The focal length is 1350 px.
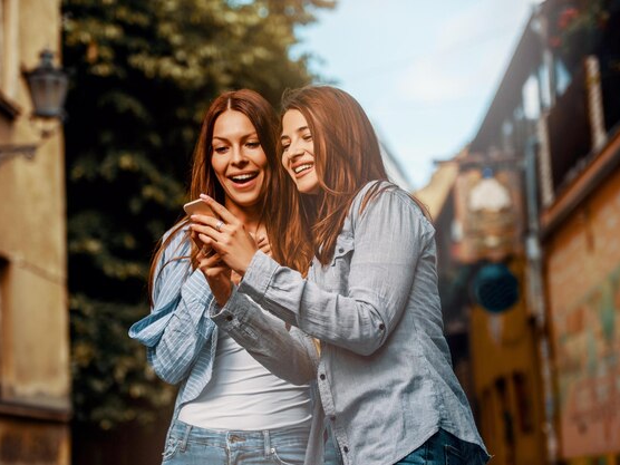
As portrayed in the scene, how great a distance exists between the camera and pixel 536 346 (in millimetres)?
21566

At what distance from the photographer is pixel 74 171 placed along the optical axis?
675 inches

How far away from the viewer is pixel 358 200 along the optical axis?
9.96ft

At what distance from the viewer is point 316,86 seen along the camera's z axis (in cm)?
320

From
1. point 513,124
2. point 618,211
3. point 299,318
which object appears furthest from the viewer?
point 513,124

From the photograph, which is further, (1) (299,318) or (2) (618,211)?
(2) (618,211)

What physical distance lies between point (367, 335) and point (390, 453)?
0.84ft

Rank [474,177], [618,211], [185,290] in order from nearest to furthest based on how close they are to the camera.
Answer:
[185,290], [618,211], [474,177]

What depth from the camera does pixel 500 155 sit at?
62.8 ft

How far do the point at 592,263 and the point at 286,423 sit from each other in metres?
12.4

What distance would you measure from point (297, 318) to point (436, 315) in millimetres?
317

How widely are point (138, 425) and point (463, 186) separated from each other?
20.1 ft

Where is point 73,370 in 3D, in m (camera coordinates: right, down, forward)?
(-2.77, 1.62, 15.79)

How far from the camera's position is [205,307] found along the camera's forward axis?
3304 mm

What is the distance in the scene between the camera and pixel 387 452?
283 centimetres

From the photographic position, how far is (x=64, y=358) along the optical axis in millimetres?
14084

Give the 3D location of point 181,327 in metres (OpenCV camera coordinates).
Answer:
(-0.32, 0.23, 3.30)

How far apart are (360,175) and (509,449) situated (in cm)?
2264

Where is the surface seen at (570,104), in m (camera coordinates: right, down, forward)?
(3.31, -1.63, 17.14)

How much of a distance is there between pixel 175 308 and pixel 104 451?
608 inches

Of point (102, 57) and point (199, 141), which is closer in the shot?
point (199, 141)

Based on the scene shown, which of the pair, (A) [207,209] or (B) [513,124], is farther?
(B) [513,124]

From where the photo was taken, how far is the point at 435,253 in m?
3.02
